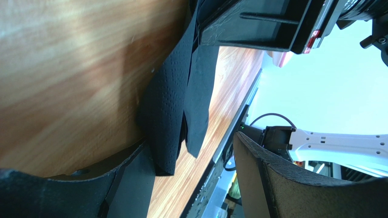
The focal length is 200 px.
Am I, at my fingertips, closer than 8.5 centimetres to the napkin seen at column 170, row 118? Answer: Yes
